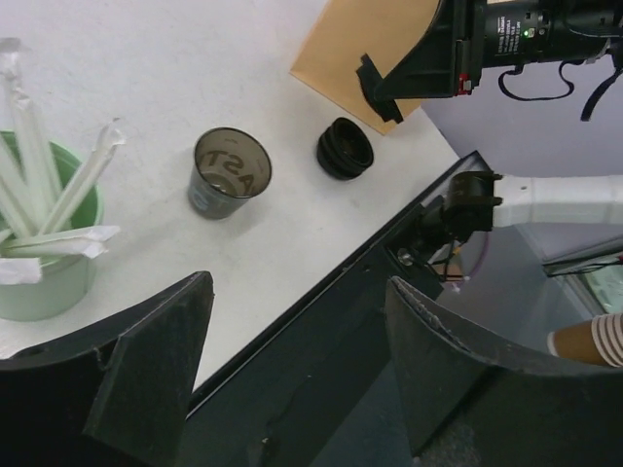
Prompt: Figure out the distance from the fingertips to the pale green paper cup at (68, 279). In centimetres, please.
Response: 23.1 centimetres, roughly.

